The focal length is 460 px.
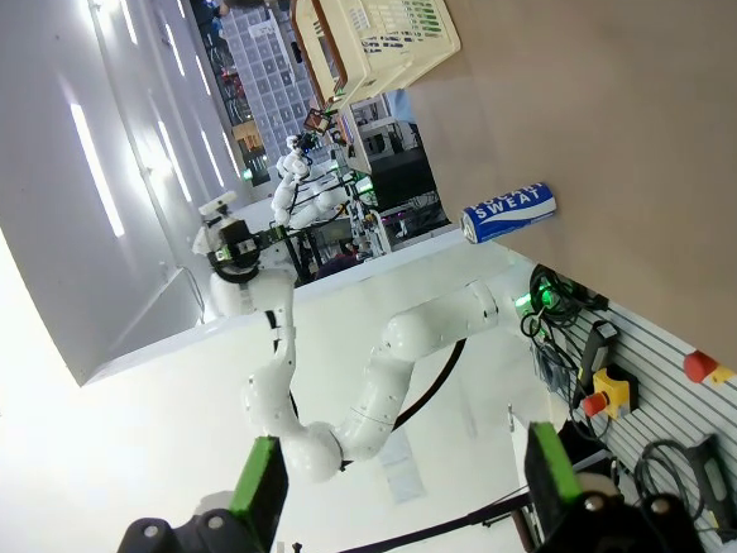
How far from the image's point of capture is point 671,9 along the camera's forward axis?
26.6cm

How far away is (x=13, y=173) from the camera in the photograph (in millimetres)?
1820

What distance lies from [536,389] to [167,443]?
1.964m

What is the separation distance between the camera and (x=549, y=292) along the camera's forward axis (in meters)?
0.914

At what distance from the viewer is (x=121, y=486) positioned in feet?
6.771

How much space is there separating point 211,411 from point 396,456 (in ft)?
3.208

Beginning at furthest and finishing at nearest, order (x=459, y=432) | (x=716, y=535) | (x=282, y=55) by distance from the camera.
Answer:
(x=282, y=55) > (x=459, y=432) > (x=716, y=535)

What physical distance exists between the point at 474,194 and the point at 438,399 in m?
1.544

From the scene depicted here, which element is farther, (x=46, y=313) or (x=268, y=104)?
(x=268, y=104)

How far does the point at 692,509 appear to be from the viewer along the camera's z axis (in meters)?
0.592

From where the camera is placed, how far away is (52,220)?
83.85 inches

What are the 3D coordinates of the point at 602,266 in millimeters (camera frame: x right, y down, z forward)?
(301, -15, 537)

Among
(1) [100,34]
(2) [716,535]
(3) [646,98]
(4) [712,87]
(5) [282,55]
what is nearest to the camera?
(4) [712,87]

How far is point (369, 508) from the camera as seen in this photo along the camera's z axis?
92.35 inches

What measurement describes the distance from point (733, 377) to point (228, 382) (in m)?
1.954

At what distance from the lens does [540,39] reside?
1.543 ft

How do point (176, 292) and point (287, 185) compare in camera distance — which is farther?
point (176, 292)

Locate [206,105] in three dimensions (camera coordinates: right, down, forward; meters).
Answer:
(-2.409, -2.566, 6.227)

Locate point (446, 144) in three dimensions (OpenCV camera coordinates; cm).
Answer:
(16.6, -28.0, 93.5)

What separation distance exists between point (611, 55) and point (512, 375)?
209.7cm

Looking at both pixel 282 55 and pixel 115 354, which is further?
pixel 282 55

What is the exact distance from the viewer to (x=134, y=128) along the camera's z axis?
3.641m

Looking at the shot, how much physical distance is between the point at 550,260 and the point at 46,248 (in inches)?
94.68
